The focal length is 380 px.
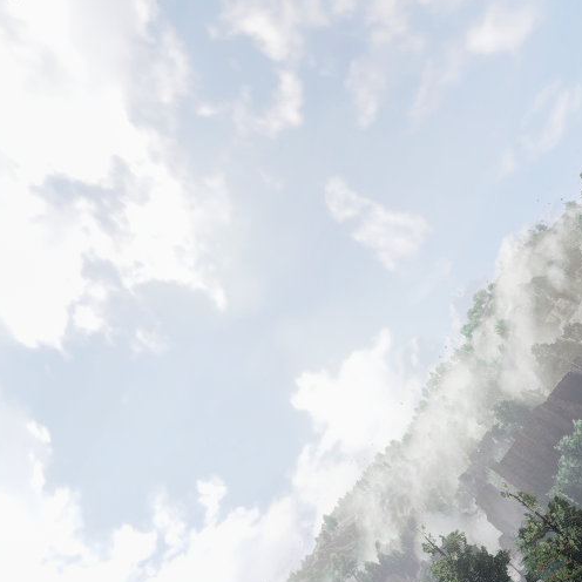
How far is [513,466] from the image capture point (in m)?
48.4

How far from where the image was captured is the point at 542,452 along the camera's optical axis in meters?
47.6

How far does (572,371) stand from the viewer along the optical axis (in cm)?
5805

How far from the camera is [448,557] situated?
66.7ft

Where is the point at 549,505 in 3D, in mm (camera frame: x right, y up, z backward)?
(9158, -7749, -13441)

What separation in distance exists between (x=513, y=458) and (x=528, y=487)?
3562 mm

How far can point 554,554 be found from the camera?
41.7ft

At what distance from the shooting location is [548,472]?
46778mm

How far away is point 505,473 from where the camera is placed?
48.1 m

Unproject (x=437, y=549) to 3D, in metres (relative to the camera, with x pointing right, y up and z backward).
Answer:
(8.47, -15.33, -21.50)

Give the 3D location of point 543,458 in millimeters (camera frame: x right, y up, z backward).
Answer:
(31231, -21223, -47313)

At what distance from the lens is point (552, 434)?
1907 inches

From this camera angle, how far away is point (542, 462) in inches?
1867

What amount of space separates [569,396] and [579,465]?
2461 cm
